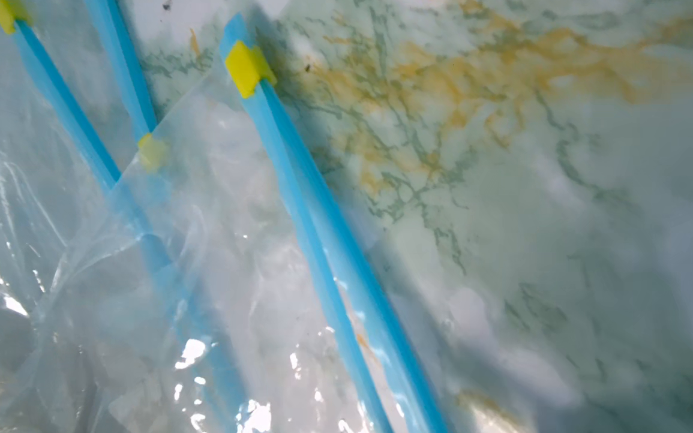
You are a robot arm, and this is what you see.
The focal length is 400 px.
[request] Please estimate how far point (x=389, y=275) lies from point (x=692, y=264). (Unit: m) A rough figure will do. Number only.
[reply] 0.07
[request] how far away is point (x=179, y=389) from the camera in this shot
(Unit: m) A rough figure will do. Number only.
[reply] 0.19
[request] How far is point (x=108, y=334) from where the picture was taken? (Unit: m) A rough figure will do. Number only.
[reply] 0.23
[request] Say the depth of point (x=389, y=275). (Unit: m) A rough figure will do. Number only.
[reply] 0.12
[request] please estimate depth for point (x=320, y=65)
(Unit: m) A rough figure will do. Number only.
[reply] 0.13
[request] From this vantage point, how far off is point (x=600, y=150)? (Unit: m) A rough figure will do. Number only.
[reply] 0.08
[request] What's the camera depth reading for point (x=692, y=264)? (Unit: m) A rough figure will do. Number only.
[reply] 0.07
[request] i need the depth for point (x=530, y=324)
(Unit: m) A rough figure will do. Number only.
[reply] 0.09
